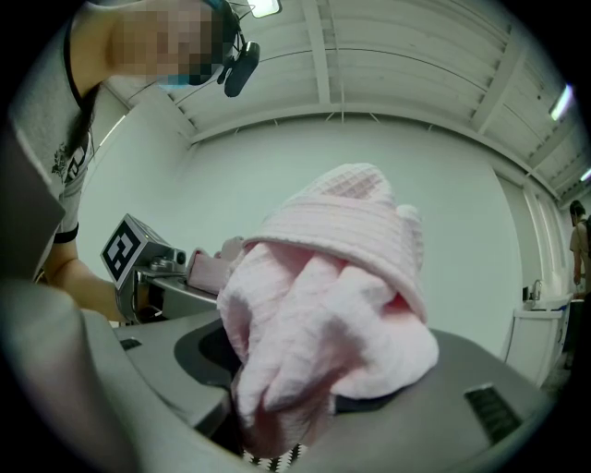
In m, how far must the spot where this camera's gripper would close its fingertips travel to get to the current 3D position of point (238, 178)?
1.312

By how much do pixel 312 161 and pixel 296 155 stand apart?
0.160 m

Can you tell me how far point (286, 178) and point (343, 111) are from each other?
889 mm

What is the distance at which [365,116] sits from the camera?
1.090m

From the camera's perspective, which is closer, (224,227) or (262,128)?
(224,227)

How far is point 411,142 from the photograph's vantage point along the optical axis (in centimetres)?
90.8

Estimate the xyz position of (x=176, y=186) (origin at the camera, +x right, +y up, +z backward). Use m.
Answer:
(-1.504, 0.630, -1.385)

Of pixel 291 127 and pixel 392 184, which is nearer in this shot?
pixel 392 184

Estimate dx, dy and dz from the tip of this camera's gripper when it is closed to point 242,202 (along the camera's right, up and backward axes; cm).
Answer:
(-43.1, 32.4, -96.8)

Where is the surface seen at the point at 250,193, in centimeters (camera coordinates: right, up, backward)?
(-37.3, 34.9, -108.4)

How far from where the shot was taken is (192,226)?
111.9cm

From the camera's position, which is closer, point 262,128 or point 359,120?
point 359,120

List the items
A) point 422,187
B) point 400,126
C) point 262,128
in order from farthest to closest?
point 262,128 → point 400,126 → point 422,187

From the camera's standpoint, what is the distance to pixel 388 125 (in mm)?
1013

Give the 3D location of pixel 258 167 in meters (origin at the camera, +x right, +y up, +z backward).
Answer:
(-0.343, 0.614, -1.155)

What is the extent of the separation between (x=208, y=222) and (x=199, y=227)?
0.336ft

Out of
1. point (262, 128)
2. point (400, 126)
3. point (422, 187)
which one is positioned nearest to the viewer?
point (422, 187)

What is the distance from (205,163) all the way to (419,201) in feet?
6.905

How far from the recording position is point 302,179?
102.2 centimetres

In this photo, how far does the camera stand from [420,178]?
2.637ft

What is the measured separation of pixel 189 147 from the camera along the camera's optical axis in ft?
4.974

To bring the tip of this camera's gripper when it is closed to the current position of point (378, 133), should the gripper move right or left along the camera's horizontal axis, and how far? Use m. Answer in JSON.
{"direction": "right", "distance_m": 0.758}

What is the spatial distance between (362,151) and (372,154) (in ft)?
0.283

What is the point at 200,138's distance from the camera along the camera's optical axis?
1.421 meters

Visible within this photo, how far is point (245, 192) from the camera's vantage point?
43.29 inches

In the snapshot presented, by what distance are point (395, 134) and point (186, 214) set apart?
2.163m
